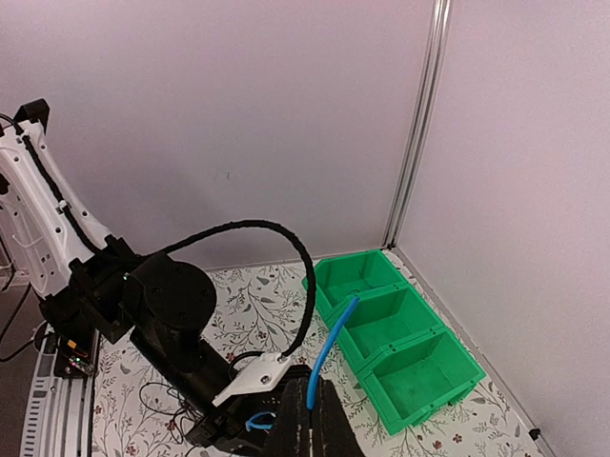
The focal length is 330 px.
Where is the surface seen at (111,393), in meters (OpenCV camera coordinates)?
(-0.320, 0.276, 0.420)

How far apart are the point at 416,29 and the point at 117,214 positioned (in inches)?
30.34

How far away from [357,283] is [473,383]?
349 mm

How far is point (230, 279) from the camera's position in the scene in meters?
0.69

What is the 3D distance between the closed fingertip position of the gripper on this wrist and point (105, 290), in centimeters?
24.5

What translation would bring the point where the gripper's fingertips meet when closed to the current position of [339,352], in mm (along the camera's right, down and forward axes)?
(60, 179, 468)

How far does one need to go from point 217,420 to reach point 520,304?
535 mm

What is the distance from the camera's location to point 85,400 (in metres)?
0.40

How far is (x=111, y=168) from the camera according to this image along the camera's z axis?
1.887ft

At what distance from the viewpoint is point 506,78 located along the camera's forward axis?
47.2 cm

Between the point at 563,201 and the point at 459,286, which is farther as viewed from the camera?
the point at 459,286

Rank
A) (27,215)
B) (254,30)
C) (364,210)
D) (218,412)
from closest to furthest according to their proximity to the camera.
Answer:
(218,412)
(27,215)
(254,30)
(364,210)

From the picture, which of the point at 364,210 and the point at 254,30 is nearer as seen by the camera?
the point at 254,30

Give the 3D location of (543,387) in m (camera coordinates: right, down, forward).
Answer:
(0.426, 0.291, 0.424)

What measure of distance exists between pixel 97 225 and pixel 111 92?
0.37 meters

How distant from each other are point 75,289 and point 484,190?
0.66 metres

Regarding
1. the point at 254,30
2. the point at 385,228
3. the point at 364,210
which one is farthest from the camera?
the point at 385,228

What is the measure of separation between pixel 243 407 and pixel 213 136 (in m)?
0.51

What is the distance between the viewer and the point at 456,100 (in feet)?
1.99

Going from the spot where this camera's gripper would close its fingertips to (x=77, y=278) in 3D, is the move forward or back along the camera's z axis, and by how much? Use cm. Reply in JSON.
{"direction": "forward", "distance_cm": 14.7}

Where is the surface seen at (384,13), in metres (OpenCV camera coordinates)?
(0.162, -0.439, 0.560)

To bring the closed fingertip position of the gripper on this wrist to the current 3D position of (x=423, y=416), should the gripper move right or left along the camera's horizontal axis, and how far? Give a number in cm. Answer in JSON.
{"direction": "right", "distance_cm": 16.9}

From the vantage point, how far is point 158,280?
0.732 ft

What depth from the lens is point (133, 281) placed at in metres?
0.22

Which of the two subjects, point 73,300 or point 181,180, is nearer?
point 73,300

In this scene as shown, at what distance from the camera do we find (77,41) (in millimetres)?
418

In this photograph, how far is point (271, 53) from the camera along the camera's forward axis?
1.816 ft
